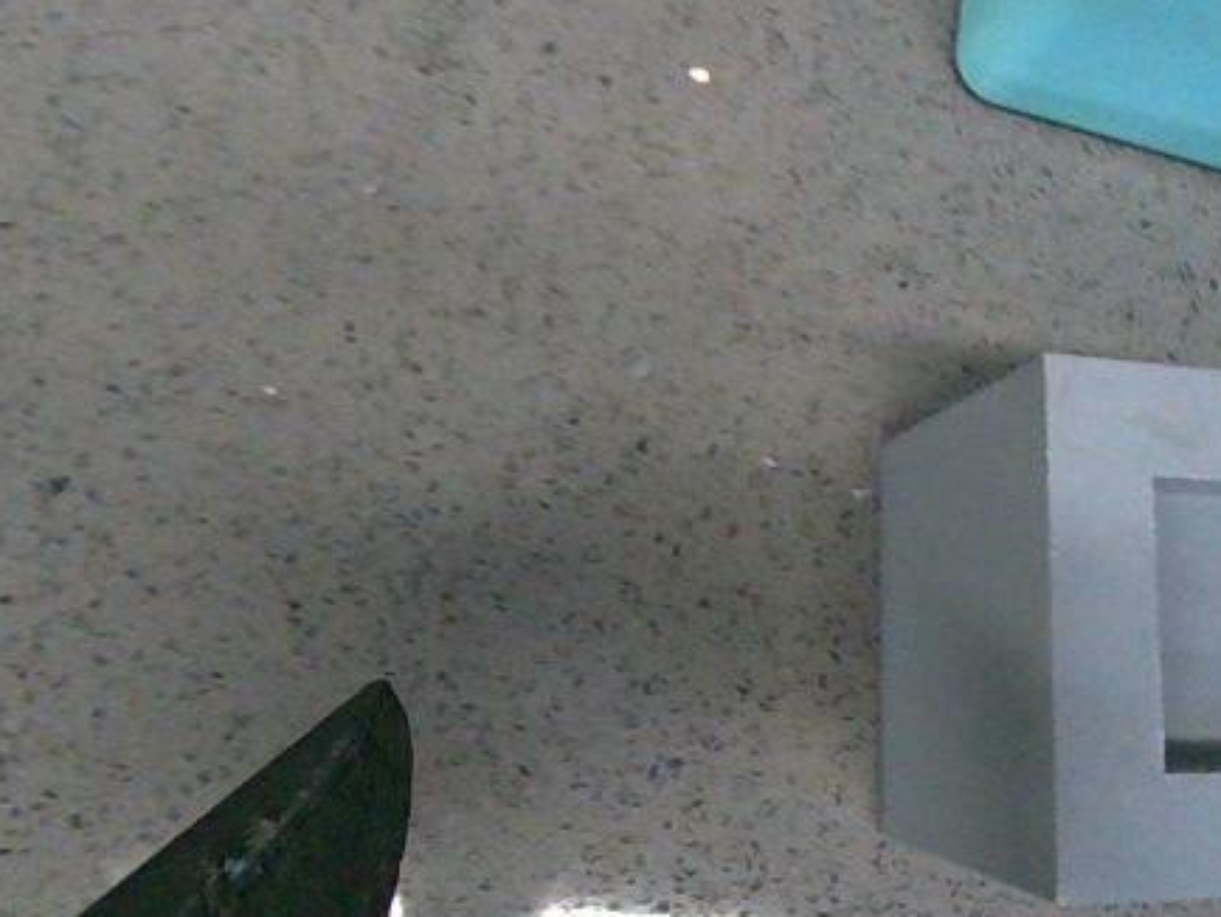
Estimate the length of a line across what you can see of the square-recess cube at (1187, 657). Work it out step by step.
Physical span ~ 8.8 cm
Edges: (1187, 369), (1187, 898)
Span in pixels = 898 - 369 = 529 px
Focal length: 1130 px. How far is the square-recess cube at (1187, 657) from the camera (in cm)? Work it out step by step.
Distance = focal length * physical span / span in pixels = 1130 * 8.8 / 529 = 18.8 cm
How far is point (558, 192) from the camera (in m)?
0.255
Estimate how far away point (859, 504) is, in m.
0.263
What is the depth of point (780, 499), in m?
0.258
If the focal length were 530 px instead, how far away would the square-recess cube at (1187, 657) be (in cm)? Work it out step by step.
Distance = focal length * physical span / span in pixels = 530 * 8.8 / 529 = 8.8 cm
